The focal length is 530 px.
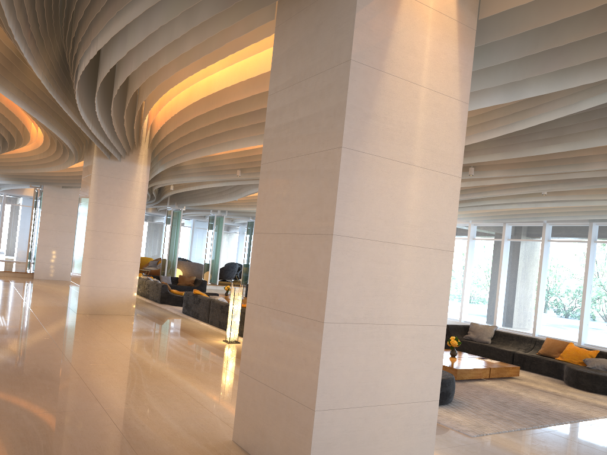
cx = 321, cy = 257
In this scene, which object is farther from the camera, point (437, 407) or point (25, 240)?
point (25, 240)

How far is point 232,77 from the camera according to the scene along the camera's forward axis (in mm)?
7036

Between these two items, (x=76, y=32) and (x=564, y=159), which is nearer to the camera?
(x=76, y=32)

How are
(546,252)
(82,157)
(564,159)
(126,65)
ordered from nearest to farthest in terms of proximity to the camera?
(126,65) < (564,159) < (82,157) < (546,252)

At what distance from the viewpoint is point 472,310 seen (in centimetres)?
1742

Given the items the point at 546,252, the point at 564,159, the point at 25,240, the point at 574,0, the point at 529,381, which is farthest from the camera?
the point at 25,240

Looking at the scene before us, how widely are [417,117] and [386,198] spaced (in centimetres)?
71

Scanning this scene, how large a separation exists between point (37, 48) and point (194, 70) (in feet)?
5.82

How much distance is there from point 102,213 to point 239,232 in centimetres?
2065

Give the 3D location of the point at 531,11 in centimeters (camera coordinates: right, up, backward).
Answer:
(172, 202, -432)

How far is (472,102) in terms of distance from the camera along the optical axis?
575 cm

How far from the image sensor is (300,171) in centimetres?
417

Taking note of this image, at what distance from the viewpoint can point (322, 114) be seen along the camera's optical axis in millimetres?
3968

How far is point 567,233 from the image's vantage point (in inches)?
587

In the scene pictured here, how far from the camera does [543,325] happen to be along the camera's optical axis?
15.3 m

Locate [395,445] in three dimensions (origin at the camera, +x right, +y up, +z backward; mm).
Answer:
(583, -1478, -4144)

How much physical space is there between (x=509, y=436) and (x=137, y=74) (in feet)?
21.3

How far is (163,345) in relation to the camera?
894 cm

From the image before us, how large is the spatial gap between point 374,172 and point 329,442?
6.55 ft

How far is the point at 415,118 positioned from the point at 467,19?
1.04 meters

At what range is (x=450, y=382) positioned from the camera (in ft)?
22.2

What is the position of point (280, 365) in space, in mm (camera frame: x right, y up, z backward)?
(-323, -852, -4143)

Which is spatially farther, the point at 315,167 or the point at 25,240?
the point at 25,240
